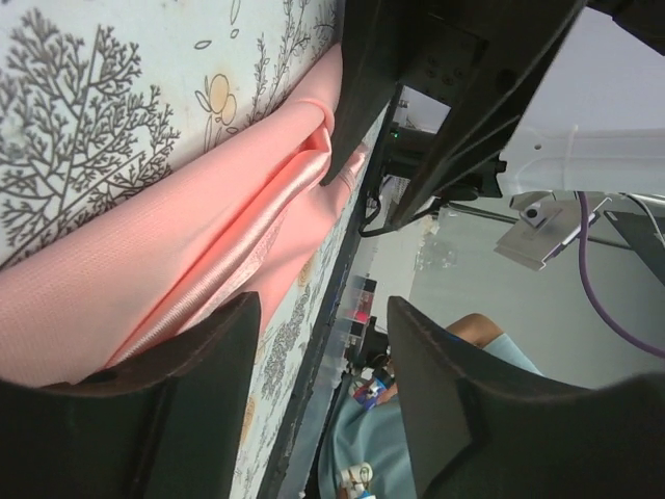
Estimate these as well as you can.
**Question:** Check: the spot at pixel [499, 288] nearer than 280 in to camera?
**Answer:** Yes

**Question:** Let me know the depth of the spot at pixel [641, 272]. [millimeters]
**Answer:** 2892 mm

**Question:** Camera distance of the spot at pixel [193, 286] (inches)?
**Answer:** 4.0 in

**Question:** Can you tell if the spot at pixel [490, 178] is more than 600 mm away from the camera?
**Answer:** No

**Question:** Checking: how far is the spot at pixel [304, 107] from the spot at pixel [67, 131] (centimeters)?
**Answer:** 8.9 cm

